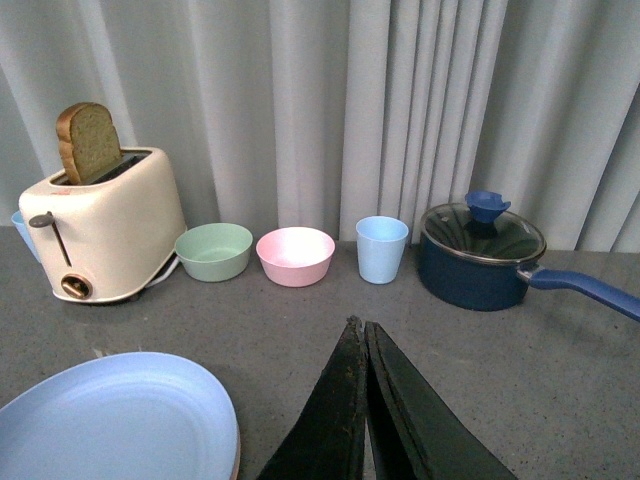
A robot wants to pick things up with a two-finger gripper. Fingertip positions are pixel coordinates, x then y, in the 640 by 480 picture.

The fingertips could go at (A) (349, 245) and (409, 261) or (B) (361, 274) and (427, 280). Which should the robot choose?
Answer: A

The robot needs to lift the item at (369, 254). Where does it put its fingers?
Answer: [[349, 254], [411, 259]]

